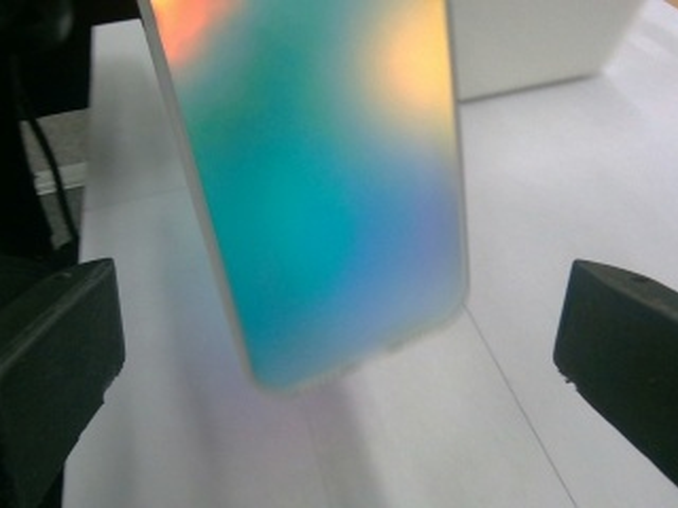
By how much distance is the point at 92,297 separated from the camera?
0.256ft

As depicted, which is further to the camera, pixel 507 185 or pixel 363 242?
pixel 507 185

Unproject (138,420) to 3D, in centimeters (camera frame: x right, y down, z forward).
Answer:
(-9.3, 7.8, 20.6)

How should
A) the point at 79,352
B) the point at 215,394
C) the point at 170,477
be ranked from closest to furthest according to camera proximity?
the point at 79,352, the point at 170,477, the point at 215,394

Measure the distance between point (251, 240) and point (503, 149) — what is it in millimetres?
249

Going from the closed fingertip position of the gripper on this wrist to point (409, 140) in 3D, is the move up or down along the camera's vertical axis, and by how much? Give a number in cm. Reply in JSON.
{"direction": "up", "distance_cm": 3.6}

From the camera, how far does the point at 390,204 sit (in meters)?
0.13

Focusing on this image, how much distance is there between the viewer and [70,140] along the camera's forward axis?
1.49 metres

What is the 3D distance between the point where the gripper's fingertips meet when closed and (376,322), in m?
0.03

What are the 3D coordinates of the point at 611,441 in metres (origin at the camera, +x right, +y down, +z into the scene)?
(0.113, 0.078, 0.203)

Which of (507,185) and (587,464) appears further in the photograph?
(507,185)

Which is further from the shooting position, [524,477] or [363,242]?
[524,477]

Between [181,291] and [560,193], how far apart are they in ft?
0.76

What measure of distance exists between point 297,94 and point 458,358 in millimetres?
161

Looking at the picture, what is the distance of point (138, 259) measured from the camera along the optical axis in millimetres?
263

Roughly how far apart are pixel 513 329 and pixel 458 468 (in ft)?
0.24

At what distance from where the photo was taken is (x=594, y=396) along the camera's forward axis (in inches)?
3.61

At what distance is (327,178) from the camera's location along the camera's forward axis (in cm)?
11.7

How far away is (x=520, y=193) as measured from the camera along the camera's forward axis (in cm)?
29.2

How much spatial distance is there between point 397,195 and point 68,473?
0.611 feet

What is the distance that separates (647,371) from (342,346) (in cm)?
7.4

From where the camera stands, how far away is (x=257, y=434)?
0.20m

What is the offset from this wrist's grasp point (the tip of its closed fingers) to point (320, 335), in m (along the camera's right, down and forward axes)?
(-0.003, 0.017, 0.018)

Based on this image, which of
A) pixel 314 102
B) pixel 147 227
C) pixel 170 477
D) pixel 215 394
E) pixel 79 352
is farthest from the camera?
pixel 147 227

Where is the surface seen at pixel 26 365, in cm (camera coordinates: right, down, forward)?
(-4.3, 1.5, 5.9)

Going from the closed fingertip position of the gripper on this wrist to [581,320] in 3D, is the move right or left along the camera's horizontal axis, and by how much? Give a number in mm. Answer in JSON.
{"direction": "right", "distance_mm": 49}

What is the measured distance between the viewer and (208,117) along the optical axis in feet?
0.32
